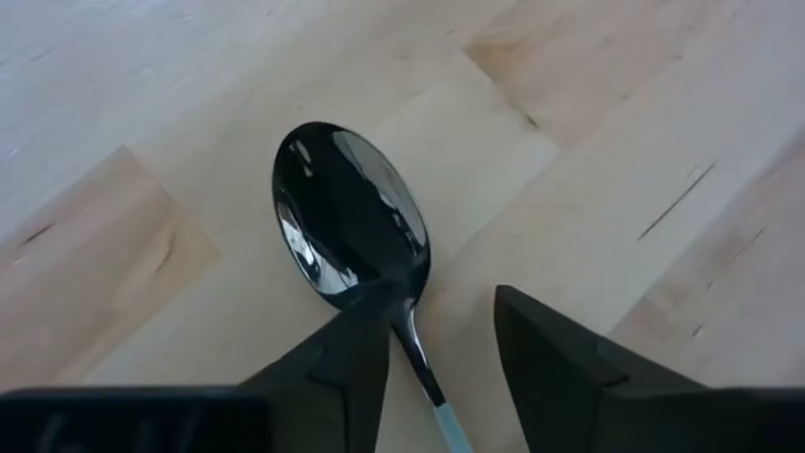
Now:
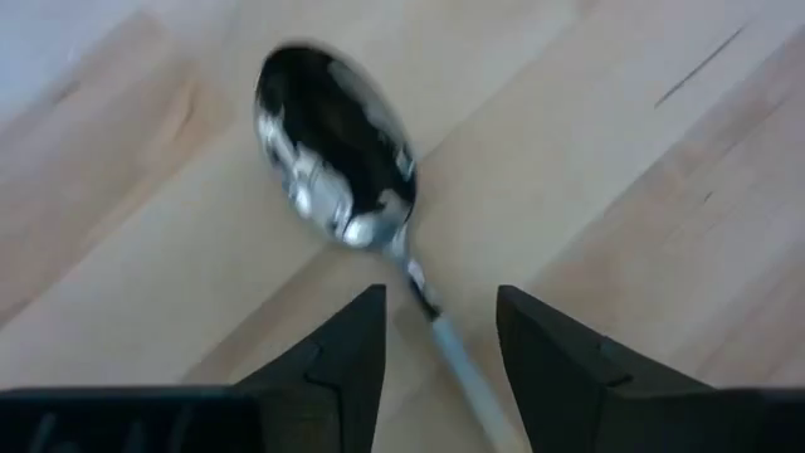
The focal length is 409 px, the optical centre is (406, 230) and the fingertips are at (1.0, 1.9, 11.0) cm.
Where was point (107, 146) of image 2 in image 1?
[80, 287]
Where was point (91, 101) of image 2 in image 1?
[65, 241]
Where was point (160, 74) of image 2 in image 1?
[141, 212]
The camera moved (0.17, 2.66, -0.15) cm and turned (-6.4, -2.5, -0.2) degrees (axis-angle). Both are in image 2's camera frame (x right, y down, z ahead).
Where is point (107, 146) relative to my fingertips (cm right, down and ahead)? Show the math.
In image 1: (80, 287)
Lens distortion: small
Corrected for the turn = (80, 287) rotated by (6.4, 2.5, 0.2) degrees = (111, 239)
Disparity in y = 239 − 146 = 93 px
Pixels from centre = 239 − 230 = 9 px
Depth = (focal length × move down − pixels from centre × move ahead) ÷ disparity = (409 × 2.66 − 9 × (-0.15)) ÷ 93 = (1087.94 − (-1.35)) ÷ 93 = 1089.29 ÷ 93 = 11.7 cm
Right of the camera = (x − centre x) × depth ÷ focal length = (107 − 406) × 11.7 ÷ 409 = -8.6 cm
Down from the camera = (y − centre y) × depth ÷ focal length = (146 − 230) × 11.7 ÷ 409 = -2.4 cm
Offset = (right, down, depth) − fingertips = (-8.6, -2.4, 11.7) − (1.0, 1.9, 11.0) = (-9.6, -4.3, 0.7) cm
Is that point where the fingertips would close? no
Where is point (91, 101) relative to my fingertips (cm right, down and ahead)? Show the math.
In image 1: (65, 241)
Lens distortion: small
Corrected for the turn = (65, 241) rotated by (6.4, 2.5, 0.2) degrees = (93, 195)
Disparity in y = 195 − 101 = 94 px
Pixels from centre = 195 − 230 = -35 px
Depth = (focal length × move down − pixels from centre × move ahead) ÷ disparity = (409 × 2.66 − (-35) × (-0.15)) ÷ 94 = (1087.94 − 5.25) ÷ 94 = 1082.69 ÷ 94 = 11.5 cm
Right of the camera ≈ -9.0 cm
Down from the camera ≈ -3.7 cm
Offset = (right, down, depth) − fingertips = (-9.0, -3.7, 11.5) − (1.0, 1.9, 11.0) = (-10.0, -5.6, 0.5) cm
Is that point where the fingertips would close? no
